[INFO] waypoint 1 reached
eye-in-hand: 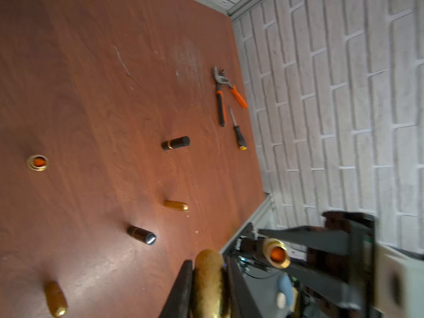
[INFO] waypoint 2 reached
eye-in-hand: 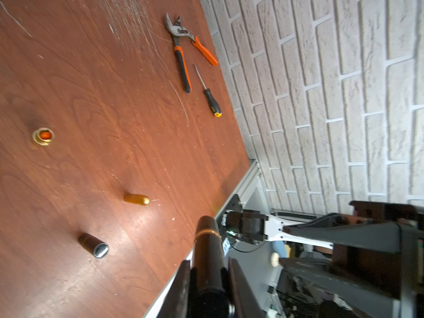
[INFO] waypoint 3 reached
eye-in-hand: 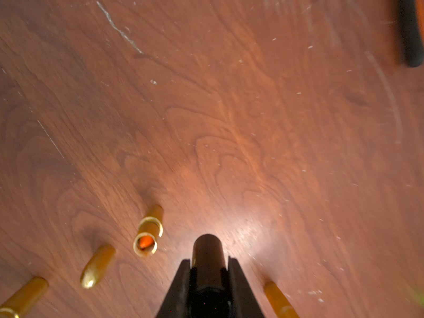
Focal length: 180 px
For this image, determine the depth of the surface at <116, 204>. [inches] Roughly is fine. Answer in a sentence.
From where the picture was taken, the surface at <116, 204> is about 7 inches away.

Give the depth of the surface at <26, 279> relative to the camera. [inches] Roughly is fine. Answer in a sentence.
The camera's distance to the surface at <26, 279> comes out to 7 inches.

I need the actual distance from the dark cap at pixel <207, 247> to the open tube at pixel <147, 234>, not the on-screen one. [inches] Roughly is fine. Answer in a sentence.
The actual distance between the dark cap at pixel <207, 247> and the open tube at pixel <147, 234> is close to 2 inches.

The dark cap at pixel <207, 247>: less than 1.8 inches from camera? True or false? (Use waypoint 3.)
false

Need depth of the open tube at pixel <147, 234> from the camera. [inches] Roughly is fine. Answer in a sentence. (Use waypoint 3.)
The camera sees the open tube at pixel <147, 234> at a depth of 5 inches.

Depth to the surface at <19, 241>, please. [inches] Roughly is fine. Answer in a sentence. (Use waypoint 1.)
By my estimate, the surface at <19, 241> is 10 inches from the camera.

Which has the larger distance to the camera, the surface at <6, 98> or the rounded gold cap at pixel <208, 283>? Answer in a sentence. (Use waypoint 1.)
Of the surface at <6, 98> and the rounded gold cap at pixel <208, 283>, the one farther from the camera is the surface at <6, 98>.

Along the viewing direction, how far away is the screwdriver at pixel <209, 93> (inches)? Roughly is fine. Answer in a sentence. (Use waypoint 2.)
The camera's distance to the screwdriver at pixel <209, 93> comes out to 22 inches.

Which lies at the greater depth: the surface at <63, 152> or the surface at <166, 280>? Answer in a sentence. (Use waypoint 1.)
Of the surface at <63, 152> and the surface at <166, 280>, the more distant from the viewpoint is the surface at <166, 280>.

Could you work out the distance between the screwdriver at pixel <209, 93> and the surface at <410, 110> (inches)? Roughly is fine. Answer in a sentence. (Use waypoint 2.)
From the screwdriver at pixel <209, 93> to the surface at <410, 110> it is 21 inches.

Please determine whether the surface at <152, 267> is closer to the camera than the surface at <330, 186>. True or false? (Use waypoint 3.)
true

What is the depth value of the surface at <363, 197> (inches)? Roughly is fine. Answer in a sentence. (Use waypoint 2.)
The surface at <363, 197> has a depth from the camera of 25 inches.

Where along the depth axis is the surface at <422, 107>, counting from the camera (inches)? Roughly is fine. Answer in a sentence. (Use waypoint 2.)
From the lens, the surface at <422, 107> is about 18 inches away.

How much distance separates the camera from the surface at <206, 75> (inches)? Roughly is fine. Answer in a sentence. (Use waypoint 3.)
From the lens, the surface at <206, 75> is about 7 inches away.

